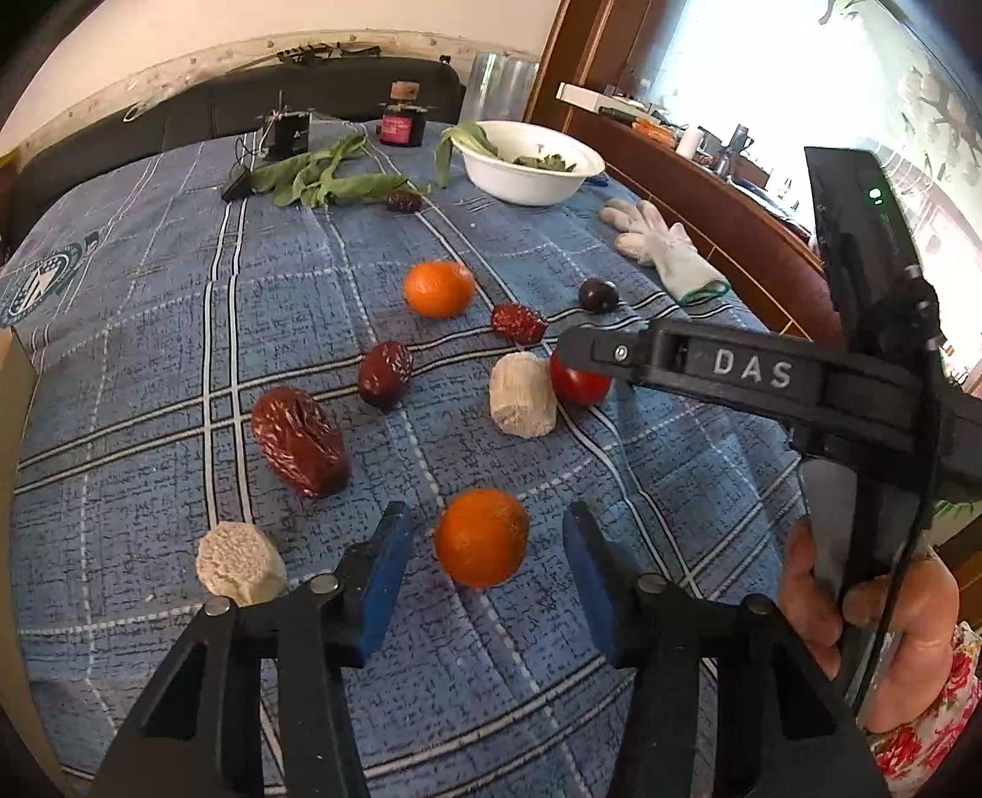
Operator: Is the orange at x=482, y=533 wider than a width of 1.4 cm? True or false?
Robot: true
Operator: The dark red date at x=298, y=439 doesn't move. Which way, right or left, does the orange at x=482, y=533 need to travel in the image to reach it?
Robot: left
